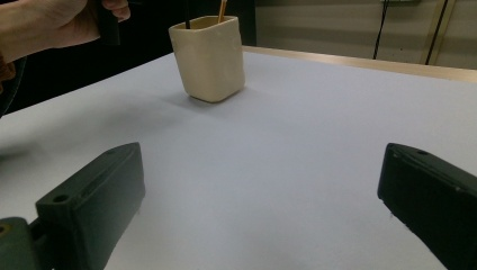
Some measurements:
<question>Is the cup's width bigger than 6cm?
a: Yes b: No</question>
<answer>a</answer>
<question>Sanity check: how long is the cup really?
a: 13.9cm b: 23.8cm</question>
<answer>a</answer>
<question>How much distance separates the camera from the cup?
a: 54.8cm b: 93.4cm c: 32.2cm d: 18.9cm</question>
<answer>c</answer>
